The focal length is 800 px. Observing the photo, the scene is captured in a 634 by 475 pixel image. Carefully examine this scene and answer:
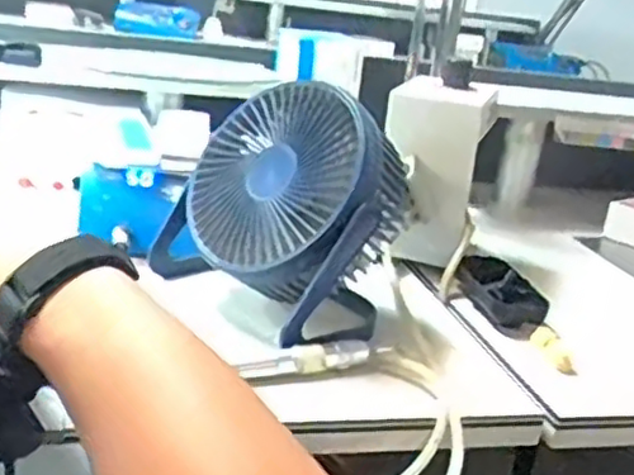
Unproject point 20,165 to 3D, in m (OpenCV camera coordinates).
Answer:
(-0.304, -0.074, 0.812)

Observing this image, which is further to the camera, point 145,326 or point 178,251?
point 178,251

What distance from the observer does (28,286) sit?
13.94 inches

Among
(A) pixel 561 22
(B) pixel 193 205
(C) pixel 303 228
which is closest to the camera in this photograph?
(C) pixel 303 228

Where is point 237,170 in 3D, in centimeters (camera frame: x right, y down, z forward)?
(-6.2, -5.3, 62.2)

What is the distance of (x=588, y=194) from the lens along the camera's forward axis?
3.697ft

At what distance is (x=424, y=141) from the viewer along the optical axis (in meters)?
0.720

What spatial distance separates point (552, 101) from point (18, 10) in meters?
1.480

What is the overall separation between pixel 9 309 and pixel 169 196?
364 millimetres

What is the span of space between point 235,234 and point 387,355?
0.474 ft

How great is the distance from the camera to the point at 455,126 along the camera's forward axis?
0.705 meters

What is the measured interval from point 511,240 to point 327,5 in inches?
62.92

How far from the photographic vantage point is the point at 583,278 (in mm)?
841

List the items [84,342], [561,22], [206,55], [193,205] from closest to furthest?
[84,342] < [193,205] < [206,55] < [561,22]

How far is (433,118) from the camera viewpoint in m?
0.709

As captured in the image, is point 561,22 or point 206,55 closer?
point 206,55

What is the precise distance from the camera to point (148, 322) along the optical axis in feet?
1.123

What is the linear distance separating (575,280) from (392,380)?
0.350 meters

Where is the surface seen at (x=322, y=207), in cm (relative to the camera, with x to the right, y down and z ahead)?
(0.4, -2.2, 56.8)

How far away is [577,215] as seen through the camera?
110.4 centimetres

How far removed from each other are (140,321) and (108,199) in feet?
1.239

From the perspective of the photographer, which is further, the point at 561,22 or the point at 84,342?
the point at 561,22

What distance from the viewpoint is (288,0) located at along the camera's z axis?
2307 millimetres
